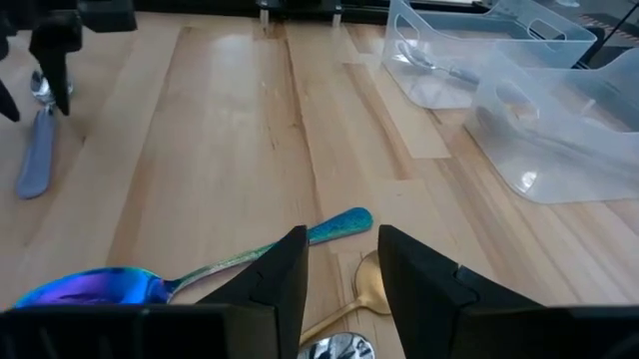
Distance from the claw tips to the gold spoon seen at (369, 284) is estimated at 0.103 m.
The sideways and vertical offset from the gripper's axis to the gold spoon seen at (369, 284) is 0.021 m right and 0.074 m down.
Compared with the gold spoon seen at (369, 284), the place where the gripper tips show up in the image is higher.
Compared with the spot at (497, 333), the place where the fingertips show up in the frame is higher.
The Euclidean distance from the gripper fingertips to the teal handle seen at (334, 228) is 0.122 m.
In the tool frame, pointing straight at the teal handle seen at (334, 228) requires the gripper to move down.
